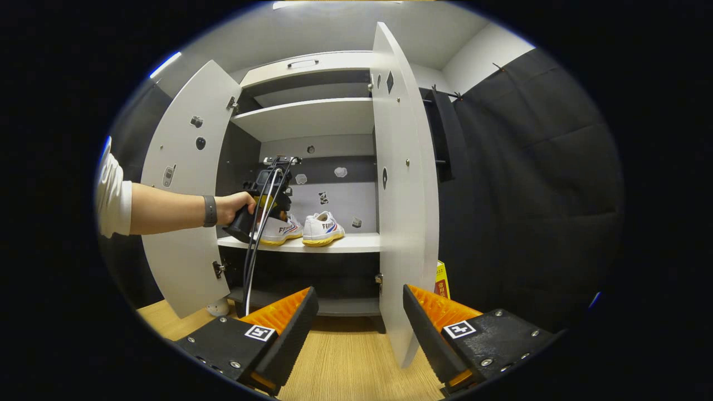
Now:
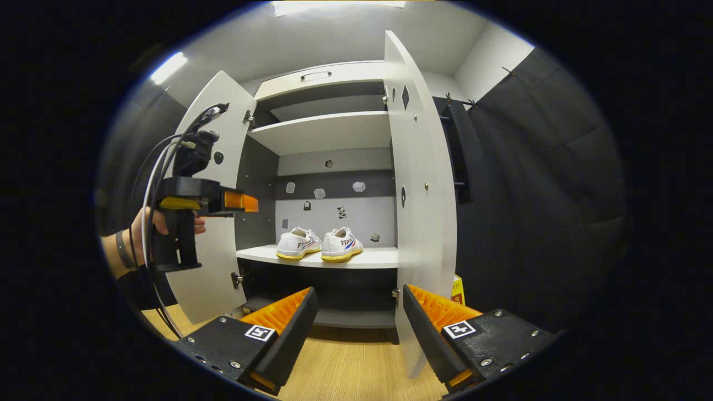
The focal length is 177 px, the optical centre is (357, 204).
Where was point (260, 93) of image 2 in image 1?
[246, 80]
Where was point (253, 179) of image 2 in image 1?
[234, 165]
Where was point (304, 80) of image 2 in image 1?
[291, 68]
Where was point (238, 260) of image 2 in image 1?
[220, 248]
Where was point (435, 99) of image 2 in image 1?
[421, 89]
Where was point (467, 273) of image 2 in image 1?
[449, 258]
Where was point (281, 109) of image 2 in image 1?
[265, 96]
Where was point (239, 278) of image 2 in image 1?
[221, 267]
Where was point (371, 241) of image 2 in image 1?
[353, 227]
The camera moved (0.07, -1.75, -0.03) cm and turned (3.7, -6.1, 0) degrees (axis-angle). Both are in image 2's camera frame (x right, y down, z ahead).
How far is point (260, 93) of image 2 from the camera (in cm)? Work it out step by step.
Same point in image 1: (246, 80)
Lens distortion: too large to triangulate
Depth by eye ~ 46.0 cm
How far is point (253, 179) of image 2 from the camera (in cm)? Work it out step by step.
Same point in image 1: (234, 165)
Lens distortion: too large to triangulate
Depth by eye ~ 54.0 cm
